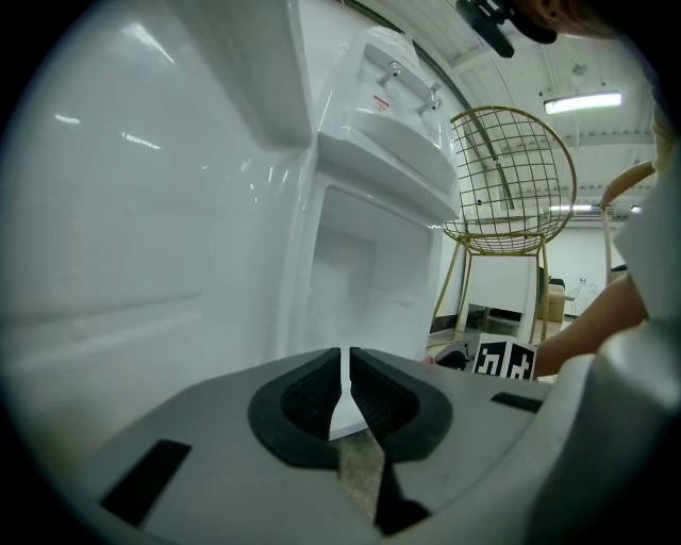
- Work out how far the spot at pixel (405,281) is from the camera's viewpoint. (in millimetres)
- Around 343 millimetres.
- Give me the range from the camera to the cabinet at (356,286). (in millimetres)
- It's roughly 407 millimetres from the lens.
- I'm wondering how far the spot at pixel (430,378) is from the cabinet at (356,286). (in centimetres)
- About 34.5 centimetres apart.
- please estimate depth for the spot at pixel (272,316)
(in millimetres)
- Roughly 131 millimetres from the viewpoint.
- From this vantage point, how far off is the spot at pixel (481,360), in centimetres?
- Depth: 16.7 centimetres.
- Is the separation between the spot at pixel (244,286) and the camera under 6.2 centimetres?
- no
